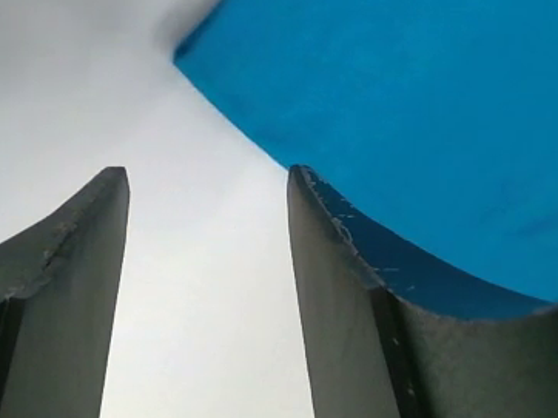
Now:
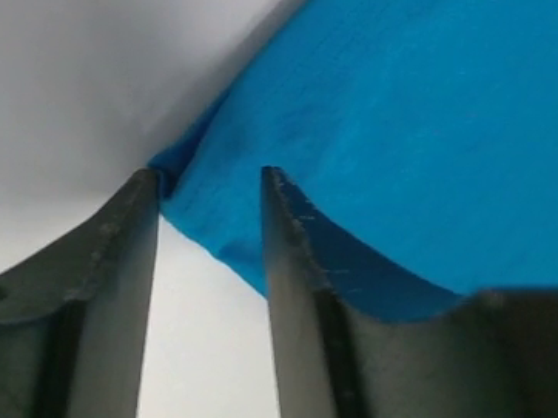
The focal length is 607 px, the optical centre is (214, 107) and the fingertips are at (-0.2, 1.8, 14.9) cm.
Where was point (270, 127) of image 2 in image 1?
[277, 17]
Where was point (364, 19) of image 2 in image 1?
out of view
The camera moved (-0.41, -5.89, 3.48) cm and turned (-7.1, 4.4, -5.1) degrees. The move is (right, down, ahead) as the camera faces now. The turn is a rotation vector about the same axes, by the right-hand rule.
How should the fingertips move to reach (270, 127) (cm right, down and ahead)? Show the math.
In image 1: (277, 17)
Lens distortion: small
Without the rotation = (277, 17) rotated by (7.1, -4.4, 5.1) degrees = (242, -57)
Shift in y = -57 - 127 = -184 px
Pixels from centre = -57 - 107 = -164 px
Depth = (focal length * move down - pixels from centre * move ahead) / shift = (607 * (-5.89) - (-164) * 3.48) / (-184) = (-3575.23 - (-570.72)) / (-184) = -3004.51 / (-184) = 16.3 cm
Right of the camera = (x - centre x) * depth / focal length = (270 - 214) * 16.3 / 607 = 1.5 cm
Down from the camera = (y - centre y) * depth / focal length = (127 - 107) * 16.3 / 607 = 0.5 cm
From the fingertips = (right, down, depth) - fingertips = (1.5, 0.5, 16.3) - (-0.2, 1.8, 14.9) = (1.7, -1.3, 1.4) cm
Between the fingers? no
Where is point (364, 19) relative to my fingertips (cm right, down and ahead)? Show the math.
In image 1: out of view, so can't triangulate
Depth ≈ 15.9 cm
Right of the camera = (x - centre x) * depth / focal length = (364 - 214) * 15.9 / 607 = 3.9 cm
Down from the camera = (y - centre y) * depth / focal length = (19 - 107) * 15.9 / 607 = -2.3 cm
From the fingertips = (right, down, depth) - fingertips = (3.9, -2.3, 15.9) - (-0.2, 1.8, 14.9) = (4.1, -4.1, 1.0) cm
Between the fingers? no
